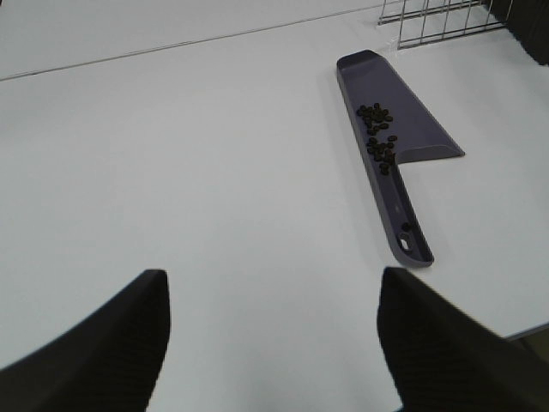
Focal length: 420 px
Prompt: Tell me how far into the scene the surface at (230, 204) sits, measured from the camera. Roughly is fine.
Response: I'd say 472 mm.

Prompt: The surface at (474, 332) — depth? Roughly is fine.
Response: Roughly 84 mm.

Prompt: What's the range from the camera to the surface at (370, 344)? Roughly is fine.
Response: Roughly 362 mm.

